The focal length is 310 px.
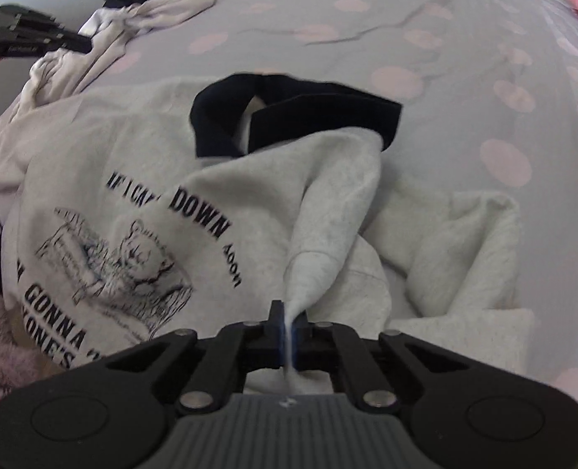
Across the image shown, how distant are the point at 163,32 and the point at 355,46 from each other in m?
0.40

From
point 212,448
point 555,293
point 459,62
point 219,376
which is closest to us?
point 212,448

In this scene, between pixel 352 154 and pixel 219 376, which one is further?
pixel 352 154

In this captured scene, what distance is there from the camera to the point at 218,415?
0.05 meters

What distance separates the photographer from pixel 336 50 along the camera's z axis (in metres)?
0.39

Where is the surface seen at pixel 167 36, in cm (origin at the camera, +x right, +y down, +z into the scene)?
(-23.7, -38.8, 49.5)

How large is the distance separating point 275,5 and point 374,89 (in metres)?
0.33

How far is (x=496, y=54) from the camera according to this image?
14.78 inches

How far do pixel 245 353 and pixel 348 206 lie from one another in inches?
4.03

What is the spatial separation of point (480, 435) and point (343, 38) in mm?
504

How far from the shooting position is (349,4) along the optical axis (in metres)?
0.47

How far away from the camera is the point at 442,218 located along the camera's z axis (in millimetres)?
236

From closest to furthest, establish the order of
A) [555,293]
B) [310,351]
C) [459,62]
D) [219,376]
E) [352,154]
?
[219,376]
[310,351]
[352,154]
[555,293]
[459,62]

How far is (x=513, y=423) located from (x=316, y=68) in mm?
419

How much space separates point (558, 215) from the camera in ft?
0.84

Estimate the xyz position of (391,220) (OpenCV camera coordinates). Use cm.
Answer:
(8.6, -1.2, 25.5)

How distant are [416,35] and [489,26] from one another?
0.654 ft

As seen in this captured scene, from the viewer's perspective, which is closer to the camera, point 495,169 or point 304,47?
point 495,169

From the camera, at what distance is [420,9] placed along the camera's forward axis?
0.45 m

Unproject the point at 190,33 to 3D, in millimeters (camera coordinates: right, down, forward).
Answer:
(-186, -381, 485)

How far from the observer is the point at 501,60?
36.9cm

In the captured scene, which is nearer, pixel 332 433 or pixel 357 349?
pixel 332 433

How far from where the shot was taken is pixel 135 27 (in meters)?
0.51
